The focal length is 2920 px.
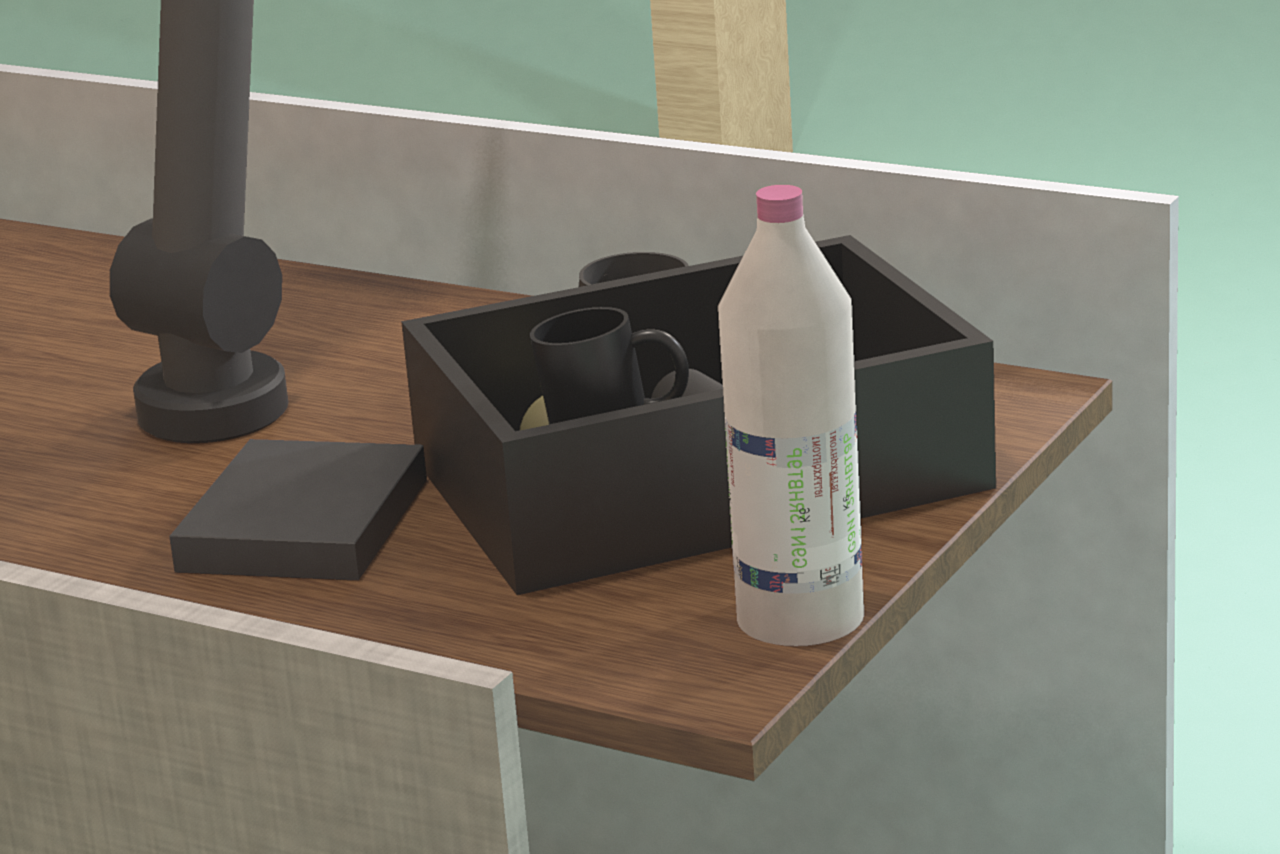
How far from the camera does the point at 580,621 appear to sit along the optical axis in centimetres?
204.4

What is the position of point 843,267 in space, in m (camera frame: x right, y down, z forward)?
(0.165, -0.129, 2.365)

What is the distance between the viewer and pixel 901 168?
99.60 inches

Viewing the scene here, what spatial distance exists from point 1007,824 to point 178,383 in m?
0.90

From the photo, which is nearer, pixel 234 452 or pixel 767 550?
pixel 767 550

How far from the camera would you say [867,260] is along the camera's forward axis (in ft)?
7.61

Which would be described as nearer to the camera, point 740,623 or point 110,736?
point 110,736

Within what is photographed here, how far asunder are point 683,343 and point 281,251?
2.272ft

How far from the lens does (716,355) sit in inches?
92.75

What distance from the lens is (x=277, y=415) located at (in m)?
2.40

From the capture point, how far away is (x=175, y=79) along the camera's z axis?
231.5 cm

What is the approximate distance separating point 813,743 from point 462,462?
0.76 metres

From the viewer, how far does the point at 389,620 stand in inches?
81.28

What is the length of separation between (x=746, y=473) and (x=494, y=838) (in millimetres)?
431

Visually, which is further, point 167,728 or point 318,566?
point 318,566

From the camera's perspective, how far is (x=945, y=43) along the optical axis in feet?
18.52

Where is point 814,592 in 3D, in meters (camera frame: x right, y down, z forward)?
(0.118, 0.112, 1.974)
